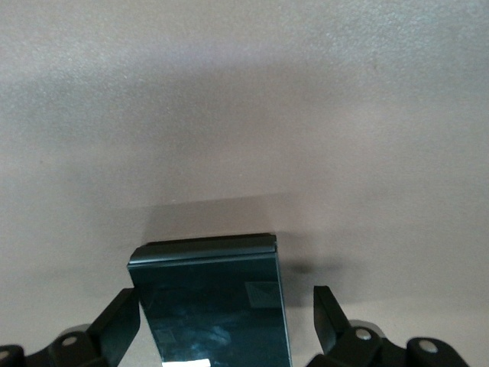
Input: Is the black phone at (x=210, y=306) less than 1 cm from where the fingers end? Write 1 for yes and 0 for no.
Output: 0
